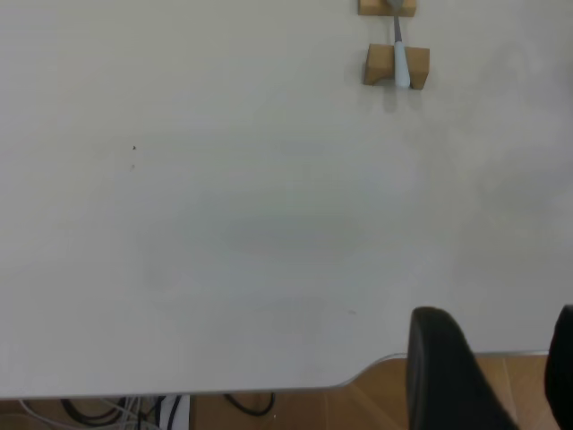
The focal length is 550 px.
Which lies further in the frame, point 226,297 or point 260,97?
point 260,97

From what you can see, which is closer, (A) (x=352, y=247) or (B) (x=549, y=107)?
(A) (x=352, y=247)

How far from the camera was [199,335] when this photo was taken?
47.5 cm

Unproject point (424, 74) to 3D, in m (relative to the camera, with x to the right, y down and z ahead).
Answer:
(0.134, -0.149, 0.558)

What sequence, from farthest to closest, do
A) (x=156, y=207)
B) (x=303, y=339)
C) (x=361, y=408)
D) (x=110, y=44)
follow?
(x=361, y=408)
(x=110, y=44)
(x=156, y=207)
(x=303, y=339)

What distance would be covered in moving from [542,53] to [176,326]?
480 mm

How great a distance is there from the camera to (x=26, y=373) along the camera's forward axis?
462 mm

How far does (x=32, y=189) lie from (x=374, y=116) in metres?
0.35

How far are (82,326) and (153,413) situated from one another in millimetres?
813

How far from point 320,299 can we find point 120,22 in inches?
15.44

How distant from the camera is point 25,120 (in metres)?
0.57

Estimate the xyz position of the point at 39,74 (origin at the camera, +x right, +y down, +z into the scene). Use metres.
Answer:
(-0.271, -0.158, 0.594)

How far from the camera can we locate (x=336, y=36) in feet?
2.02

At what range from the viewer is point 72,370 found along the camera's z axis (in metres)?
0.46

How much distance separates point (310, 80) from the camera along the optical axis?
590 mm

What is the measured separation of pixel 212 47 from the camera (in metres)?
0.61

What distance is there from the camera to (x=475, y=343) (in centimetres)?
47.2

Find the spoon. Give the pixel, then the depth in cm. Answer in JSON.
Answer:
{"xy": [400, 54], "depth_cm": 55.5}
